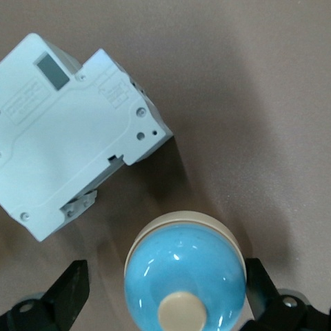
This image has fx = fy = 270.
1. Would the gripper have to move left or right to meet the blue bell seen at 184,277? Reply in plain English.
Right, no doubt.
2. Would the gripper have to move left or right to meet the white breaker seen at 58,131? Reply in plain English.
Left, no doubt.
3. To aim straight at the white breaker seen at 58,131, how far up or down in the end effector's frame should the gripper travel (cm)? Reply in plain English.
Moving 8.0 cm up aligns it.
